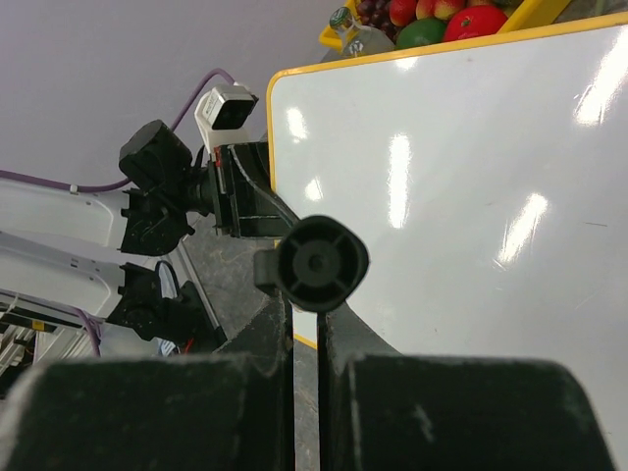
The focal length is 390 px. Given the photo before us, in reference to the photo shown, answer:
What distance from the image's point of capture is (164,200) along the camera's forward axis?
0.447 m

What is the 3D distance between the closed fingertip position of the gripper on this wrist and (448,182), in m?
0.162

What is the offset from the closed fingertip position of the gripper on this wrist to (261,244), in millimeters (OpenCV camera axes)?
(-80, -4, 475)

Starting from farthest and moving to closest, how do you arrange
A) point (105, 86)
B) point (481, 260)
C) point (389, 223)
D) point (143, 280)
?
1. point (105, 86)
2. point (143, 280)
3. point (389, 223)
4. point (481, 260)

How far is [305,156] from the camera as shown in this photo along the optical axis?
0.359 m

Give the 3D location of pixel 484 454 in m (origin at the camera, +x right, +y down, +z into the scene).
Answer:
(0.014, 0.017, 0.030)

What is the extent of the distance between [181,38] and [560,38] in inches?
27.04

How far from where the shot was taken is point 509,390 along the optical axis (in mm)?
33

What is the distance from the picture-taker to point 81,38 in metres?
0.642

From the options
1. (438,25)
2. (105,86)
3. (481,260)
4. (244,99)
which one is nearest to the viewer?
(481,260)

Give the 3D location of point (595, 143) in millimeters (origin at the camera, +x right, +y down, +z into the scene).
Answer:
(149, -49, 200)

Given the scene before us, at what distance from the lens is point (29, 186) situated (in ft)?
1.331

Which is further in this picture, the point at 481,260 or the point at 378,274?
the point at 378,274

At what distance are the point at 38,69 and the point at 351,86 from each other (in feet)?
1.999

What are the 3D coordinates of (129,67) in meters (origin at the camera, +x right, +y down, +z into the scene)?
(-0.334, -0.308, 0.693)

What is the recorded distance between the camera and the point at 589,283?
21.3 cm

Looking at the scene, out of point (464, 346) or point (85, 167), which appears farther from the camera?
point (85, 167)

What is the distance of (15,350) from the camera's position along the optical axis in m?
1.192

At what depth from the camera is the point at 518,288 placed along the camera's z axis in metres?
0.244

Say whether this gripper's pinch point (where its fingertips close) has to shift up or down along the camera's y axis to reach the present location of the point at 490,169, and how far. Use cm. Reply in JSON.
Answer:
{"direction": "up", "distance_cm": 6.1}

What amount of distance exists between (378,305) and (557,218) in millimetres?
164

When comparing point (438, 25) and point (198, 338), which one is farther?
point (198, 338)

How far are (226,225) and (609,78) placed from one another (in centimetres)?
33.3

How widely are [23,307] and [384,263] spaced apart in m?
0.786

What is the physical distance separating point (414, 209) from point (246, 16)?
64.5 centimetres

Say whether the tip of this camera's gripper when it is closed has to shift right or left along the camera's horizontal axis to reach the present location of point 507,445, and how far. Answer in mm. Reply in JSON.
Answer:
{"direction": "right", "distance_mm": 18}

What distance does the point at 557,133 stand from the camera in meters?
0.211
